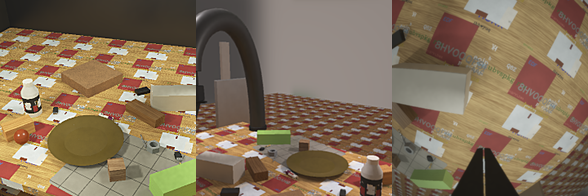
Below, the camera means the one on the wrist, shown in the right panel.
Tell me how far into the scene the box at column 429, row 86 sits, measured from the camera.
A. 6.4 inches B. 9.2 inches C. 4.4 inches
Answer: A
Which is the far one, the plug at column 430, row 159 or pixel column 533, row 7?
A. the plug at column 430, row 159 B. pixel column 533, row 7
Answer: A
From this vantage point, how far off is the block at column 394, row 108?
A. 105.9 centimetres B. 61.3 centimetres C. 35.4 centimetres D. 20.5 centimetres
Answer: D
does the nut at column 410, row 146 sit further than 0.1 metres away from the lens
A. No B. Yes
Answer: B
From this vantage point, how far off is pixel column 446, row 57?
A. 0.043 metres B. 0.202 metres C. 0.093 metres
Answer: B
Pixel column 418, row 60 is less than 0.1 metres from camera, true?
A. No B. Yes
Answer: A
